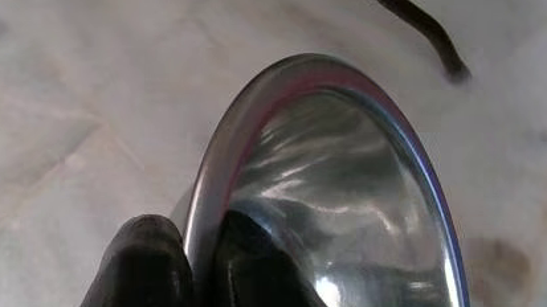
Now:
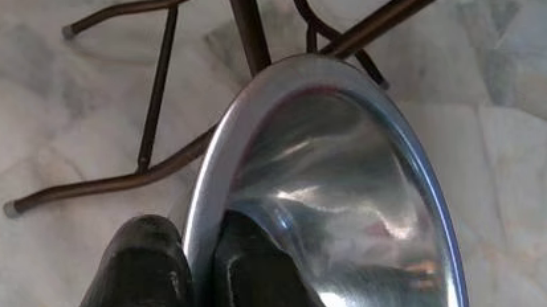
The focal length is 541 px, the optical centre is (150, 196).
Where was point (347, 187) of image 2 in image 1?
moved
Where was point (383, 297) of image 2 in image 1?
moved
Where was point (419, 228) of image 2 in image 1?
moved
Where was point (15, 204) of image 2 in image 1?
out of view
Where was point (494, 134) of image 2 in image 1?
out of view
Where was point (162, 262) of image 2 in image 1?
on the gripper
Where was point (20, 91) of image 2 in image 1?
out of view
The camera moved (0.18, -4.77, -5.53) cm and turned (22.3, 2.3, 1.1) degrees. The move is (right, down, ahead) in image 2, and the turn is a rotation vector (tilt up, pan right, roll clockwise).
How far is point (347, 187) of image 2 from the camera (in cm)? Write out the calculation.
Same point in image 1: it moved, so can't triangulate
Estimated depth ≈ 16.5 cm
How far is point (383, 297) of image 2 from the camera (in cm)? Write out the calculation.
Same point in image 1: it moved, so can't triangulate
Estimated depth ≈ 17.4 cm
